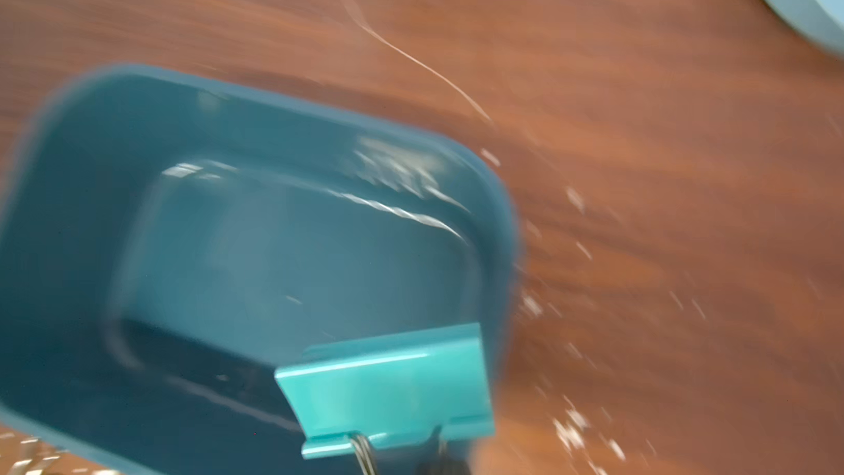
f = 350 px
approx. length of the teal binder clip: 54 mm
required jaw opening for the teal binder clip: 32 mm
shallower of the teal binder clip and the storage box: the teal binder clip
